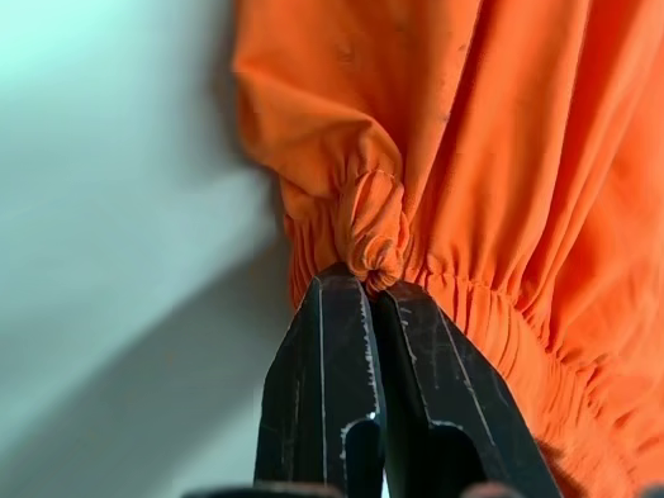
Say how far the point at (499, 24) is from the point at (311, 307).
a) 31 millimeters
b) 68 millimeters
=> b
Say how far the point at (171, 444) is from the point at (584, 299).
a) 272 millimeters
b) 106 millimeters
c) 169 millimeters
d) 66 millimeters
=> b
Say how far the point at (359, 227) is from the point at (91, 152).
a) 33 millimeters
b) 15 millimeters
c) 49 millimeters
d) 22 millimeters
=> c
